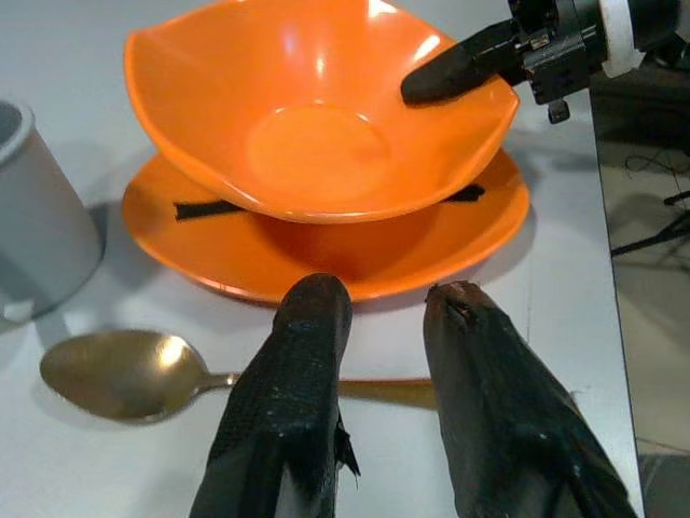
Is the orange bowl at pixel (325, 130) less than 50 cm away from where the picture was taken?

yes

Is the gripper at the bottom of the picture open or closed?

Open

Which is closer: the spot at pixel (318, 189), the spot at pixel (423, 430)?

the spot at pixel (423, 430)

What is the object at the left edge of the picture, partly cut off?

A grey cup-like container

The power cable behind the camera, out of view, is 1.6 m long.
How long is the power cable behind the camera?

1.6 m

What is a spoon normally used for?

It is used for eating, stirring or serving food.

The spoon at pixel (125, 371) is how far from the camera, in cm?

18.4 cm

